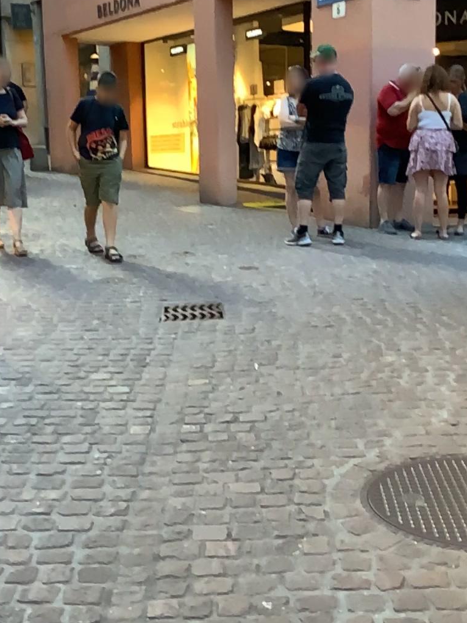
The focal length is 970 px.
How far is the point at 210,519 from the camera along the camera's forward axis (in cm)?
289

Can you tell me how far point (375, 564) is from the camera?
8.39 feet

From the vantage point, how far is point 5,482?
3175mm

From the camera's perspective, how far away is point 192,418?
3763 mm

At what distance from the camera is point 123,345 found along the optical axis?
15.8 ft

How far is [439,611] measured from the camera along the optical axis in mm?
2309

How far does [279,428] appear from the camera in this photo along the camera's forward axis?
3.64m

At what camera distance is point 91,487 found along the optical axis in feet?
10.3
